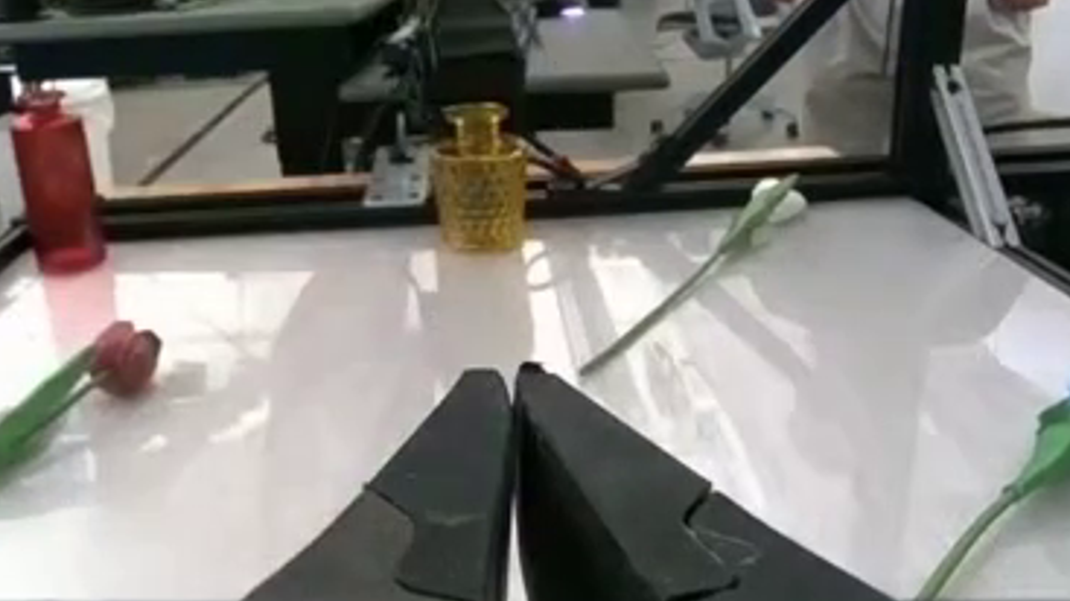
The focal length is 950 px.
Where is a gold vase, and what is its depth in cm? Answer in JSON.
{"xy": [479, 176], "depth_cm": 58.6}
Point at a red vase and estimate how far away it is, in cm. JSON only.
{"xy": [56, 176], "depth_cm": 68.5}
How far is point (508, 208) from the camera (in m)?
0.596
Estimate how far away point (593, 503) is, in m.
0.072
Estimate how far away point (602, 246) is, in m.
0.689
